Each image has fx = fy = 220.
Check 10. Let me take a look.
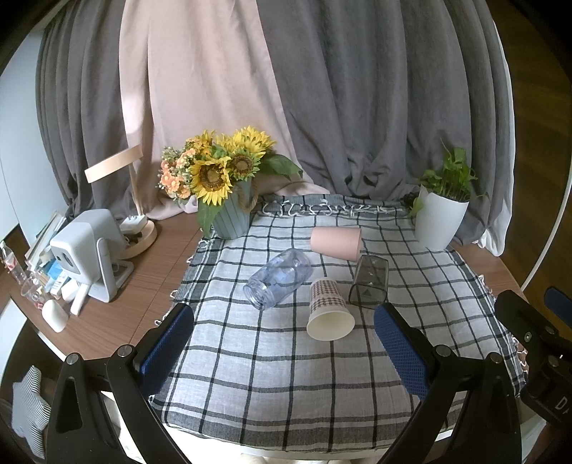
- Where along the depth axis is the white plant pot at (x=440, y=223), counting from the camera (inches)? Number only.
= 16.9
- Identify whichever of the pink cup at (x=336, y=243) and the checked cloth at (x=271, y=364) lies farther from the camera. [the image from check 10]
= pink cup
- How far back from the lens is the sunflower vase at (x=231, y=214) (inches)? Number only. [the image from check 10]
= 20.1
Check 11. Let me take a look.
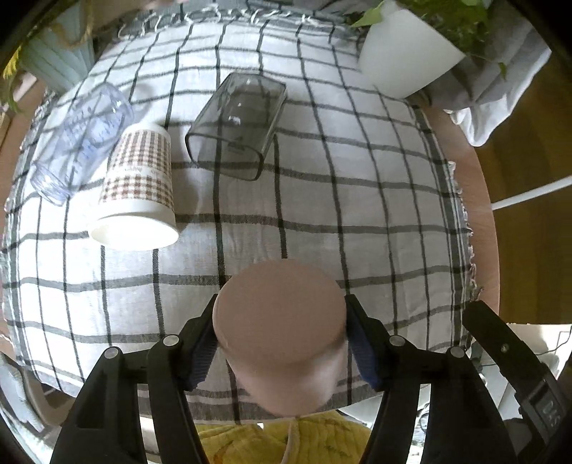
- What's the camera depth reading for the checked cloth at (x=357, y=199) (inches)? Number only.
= 8.5
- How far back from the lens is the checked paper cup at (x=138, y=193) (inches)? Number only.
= 4.5
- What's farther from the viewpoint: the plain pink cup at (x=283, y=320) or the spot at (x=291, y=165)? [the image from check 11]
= spot at (x=291, y=165)
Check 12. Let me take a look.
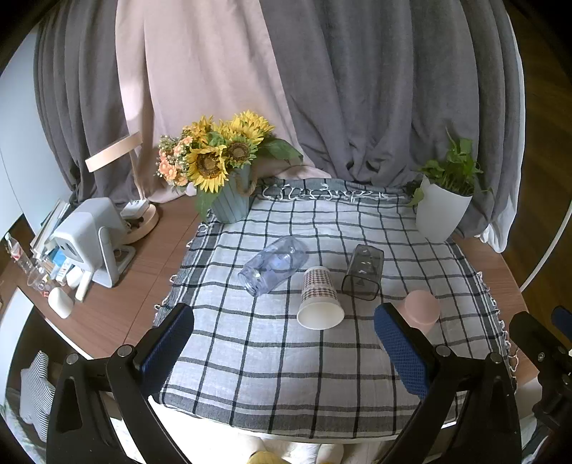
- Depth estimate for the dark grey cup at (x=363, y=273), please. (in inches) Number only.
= 13.8
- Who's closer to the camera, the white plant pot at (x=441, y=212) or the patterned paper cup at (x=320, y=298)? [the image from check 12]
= patterned paper cup
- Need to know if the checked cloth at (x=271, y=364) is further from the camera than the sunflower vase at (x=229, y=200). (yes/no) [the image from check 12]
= no
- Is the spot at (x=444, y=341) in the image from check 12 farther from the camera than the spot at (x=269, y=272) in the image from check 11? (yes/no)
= yes
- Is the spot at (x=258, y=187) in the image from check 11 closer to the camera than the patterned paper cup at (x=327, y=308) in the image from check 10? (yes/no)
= yes
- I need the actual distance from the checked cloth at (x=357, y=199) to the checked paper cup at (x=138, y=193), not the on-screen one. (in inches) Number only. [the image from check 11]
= 7.8
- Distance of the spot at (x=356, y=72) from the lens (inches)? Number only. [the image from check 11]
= 10.1
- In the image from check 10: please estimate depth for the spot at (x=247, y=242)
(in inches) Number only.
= 21.4
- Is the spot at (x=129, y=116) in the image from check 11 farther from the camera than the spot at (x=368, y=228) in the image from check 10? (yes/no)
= no
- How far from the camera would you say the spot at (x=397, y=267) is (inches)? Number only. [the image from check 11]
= 8.5
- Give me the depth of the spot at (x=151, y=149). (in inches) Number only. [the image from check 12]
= 24.3
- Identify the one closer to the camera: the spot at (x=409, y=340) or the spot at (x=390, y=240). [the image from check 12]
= spot at (x=409, y=340)
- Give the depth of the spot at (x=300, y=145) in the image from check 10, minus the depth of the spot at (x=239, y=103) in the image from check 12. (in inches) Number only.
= 5.0
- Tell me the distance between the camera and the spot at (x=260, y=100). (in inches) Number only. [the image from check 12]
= 18.5
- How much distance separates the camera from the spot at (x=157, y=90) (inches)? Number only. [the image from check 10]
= 17.4
